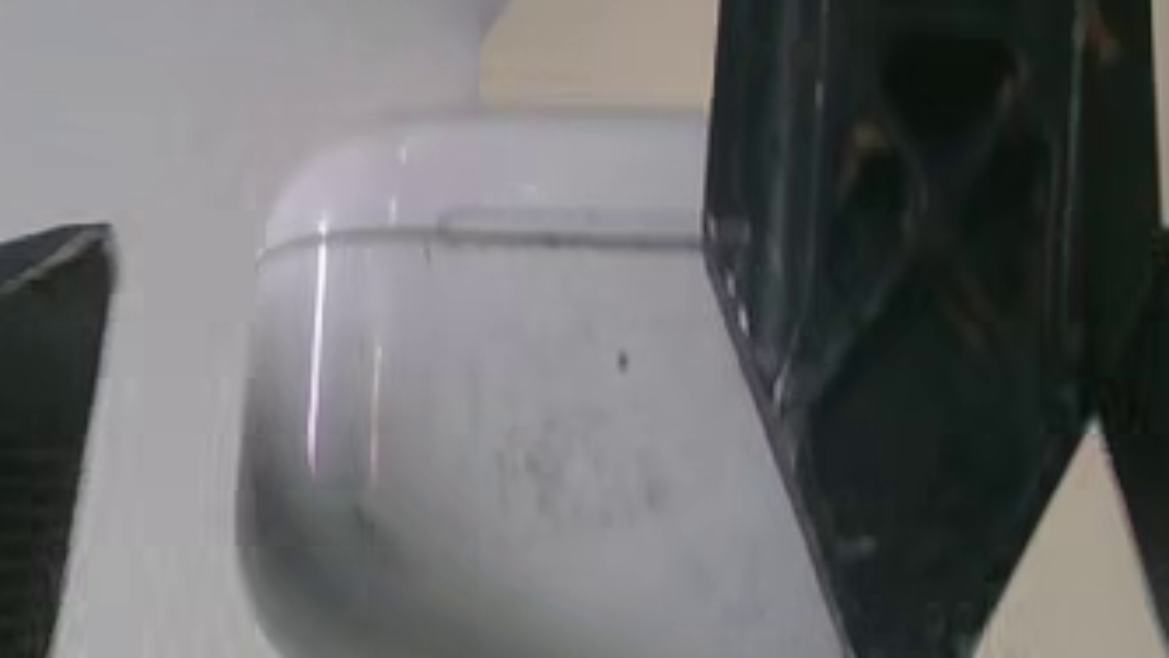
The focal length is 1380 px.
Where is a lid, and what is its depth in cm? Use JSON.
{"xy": [481, 180], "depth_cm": 8.9}
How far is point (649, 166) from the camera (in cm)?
9.0
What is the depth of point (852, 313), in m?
0.084
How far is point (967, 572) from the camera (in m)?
0.082
